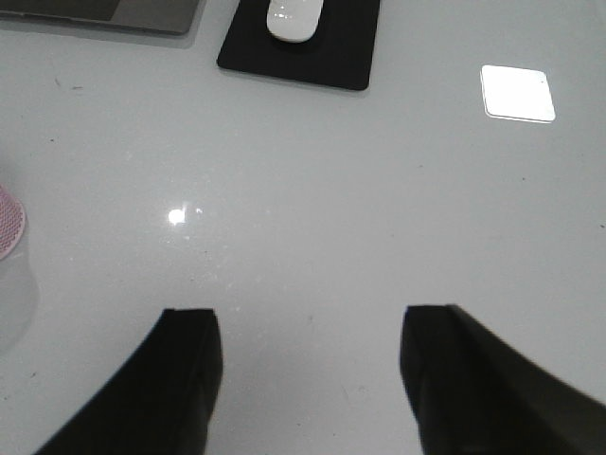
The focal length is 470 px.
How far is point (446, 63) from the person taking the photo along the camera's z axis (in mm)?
527

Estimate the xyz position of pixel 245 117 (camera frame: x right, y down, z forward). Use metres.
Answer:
(-0.055, -0.100, 0.468)

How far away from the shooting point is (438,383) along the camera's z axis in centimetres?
8.7

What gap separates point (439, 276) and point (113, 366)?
262 mm

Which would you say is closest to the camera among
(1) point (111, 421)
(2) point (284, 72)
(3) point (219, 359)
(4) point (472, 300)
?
(1) point (111, 421)

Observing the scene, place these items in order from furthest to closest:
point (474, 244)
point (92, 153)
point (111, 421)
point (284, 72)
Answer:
point (284, 72)
point (92, 153)
point (474, 244)
point (111, 421)

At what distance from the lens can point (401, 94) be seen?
498 millimetres

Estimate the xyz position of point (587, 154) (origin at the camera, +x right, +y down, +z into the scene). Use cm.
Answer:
(28.6, -6.1, 46.8)

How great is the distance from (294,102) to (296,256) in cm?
17.7

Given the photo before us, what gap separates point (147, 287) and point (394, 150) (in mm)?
260

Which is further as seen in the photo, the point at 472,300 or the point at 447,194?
the point at 447,194

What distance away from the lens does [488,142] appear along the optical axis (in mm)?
469

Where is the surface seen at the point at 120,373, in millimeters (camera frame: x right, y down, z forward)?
(-34, 29, 89)

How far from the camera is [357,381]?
341 mm

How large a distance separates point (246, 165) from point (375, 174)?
0.122 metres

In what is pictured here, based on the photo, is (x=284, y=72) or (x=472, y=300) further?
(x=284, y=72)

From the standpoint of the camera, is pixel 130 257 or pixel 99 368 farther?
pixel 130 257

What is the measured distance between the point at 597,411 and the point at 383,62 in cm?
49.6

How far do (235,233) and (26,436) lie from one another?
0.202 m

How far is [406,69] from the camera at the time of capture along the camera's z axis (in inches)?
20.40

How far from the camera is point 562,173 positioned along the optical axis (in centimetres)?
45.3

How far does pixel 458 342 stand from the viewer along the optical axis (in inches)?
3.83

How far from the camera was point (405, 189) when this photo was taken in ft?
1.423
